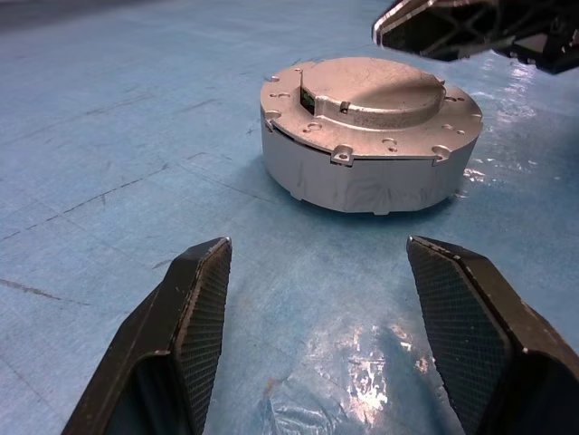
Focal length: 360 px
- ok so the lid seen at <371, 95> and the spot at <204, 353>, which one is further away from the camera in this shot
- I'd go with the lid seen at <371, 95>.
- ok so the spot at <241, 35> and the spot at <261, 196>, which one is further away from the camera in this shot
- I'd go with the spot at <241, 35>.
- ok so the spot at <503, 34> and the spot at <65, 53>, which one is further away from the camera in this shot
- I'd go with the spot at <65, 53>.
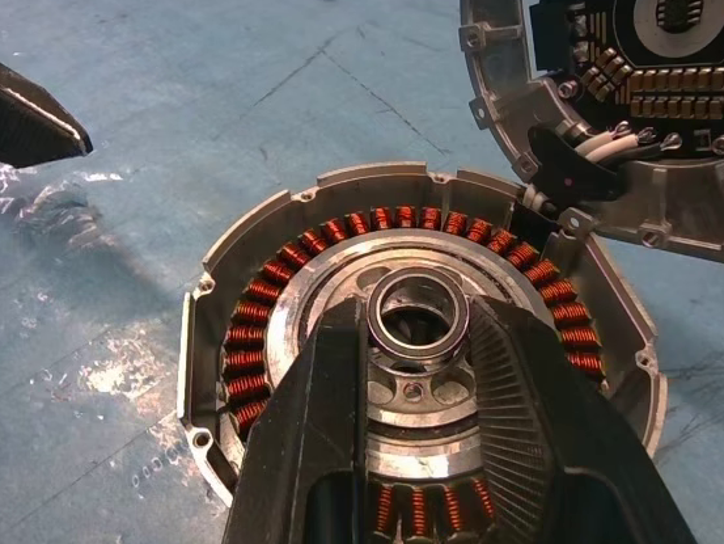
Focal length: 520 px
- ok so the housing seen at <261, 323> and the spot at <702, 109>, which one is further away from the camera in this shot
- I'd go with the housing seen at <261, 323>.
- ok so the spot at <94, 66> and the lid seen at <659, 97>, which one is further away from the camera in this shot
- I'd go with the spot at <94, 66>.
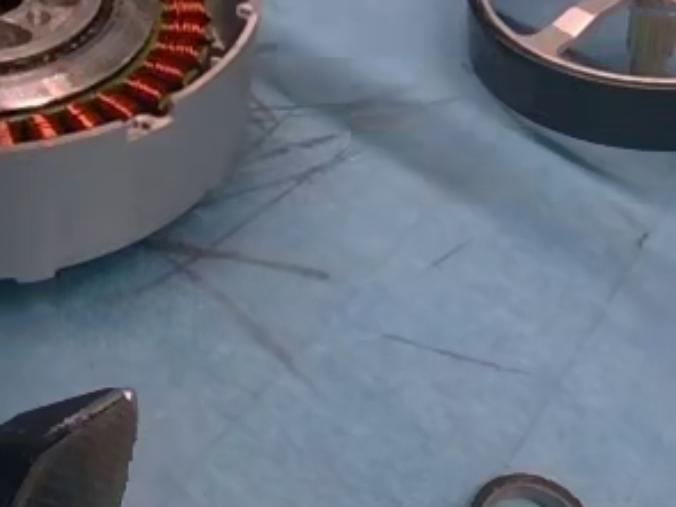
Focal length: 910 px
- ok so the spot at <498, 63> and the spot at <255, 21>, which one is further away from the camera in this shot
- I'd go with the spot at <498, 63>.
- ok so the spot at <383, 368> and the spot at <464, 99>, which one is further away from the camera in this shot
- I'd go with the spot at <464, 99>.
